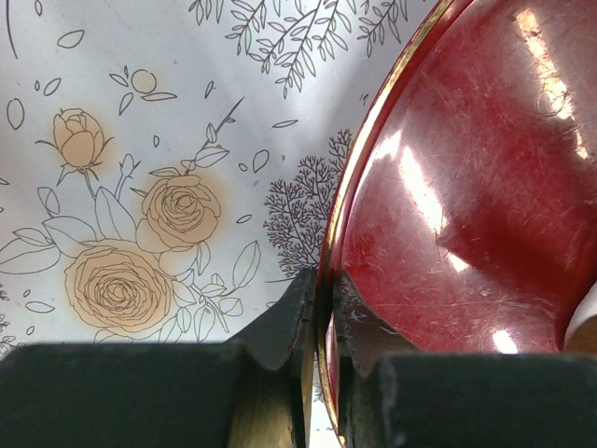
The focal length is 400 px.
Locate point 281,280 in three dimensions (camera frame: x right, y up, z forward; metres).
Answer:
(-0.006, -0.022, 0.157)

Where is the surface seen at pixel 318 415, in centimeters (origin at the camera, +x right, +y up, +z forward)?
(0.9, -8.5, 17.6)

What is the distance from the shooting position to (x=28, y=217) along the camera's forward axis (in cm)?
14.8

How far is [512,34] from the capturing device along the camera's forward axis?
123 mm

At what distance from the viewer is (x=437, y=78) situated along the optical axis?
0.127m

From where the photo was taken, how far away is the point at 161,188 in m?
0.145

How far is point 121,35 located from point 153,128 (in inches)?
1.15

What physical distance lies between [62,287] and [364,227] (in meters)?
0.116

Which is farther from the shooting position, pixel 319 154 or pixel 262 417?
pixel 319 154

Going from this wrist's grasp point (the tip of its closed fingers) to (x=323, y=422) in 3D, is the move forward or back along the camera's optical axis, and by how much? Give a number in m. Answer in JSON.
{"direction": "forward", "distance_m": 0.028}

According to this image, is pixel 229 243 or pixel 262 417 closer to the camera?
pixel 262 417

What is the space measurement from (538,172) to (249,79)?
0.106 m

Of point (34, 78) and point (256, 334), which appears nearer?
point (256, 334)

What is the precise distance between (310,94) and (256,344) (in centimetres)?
8.8

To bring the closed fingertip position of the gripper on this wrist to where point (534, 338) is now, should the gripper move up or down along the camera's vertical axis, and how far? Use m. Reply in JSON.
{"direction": "down", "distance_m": 0.028}

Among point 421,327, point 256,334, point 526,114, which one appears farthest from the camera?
point 421,327

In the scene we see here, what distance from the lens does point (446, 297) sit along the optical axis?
6.03 inches

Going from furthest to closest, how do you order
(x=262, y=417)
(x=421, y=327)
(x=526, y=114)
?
1. (x=421, y=327)
2. (x=526, y=114)
3. (x=262, y=417)

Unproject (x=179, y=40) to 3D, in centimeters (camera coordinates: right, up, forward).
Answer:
(-3.7, 5.8, 13.0)

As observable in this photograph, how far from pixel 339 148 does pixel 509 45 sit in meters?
0.064

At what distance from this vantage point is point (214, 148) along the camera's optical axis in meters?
0.140

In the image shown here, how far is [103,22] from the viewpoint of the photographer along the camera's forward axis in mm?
128

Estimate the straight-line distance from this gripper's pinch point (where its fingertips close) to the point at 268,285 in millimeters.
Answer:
23

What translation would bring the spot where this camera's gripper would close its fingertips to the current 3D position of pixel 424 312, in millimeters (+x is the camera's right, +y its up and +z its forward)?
(41, -15, 6)

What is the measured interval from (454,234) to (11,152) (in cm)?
15.6

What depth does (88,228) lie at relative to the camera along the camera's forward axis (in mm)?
149

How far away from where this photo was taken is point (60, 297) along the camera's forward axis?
158 mm
